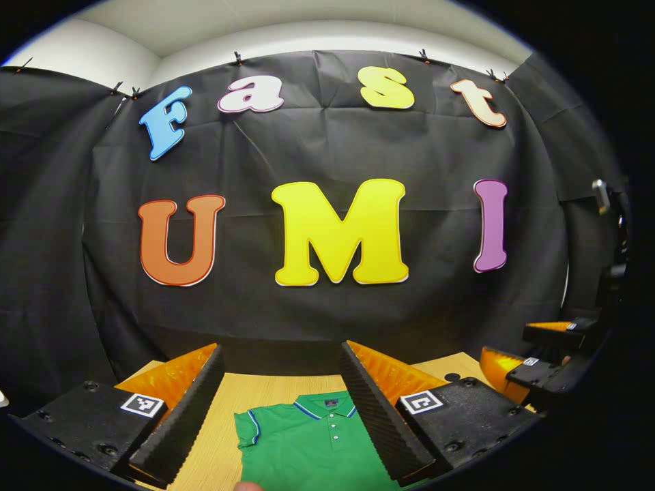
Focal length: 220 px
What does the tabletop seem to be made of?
The tabletop seems to be made of light-coloured wood.
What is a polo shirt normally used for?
It is worn as clothing on the upper body.
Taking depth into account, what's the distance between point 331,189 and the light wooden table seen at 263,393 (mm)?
632 millimetres.
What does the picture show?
A fisheye view shows black and orange gripper jaws over a table with a green polo shirt, in front of a black curtain with colourful letters spelling "Fast UMI".
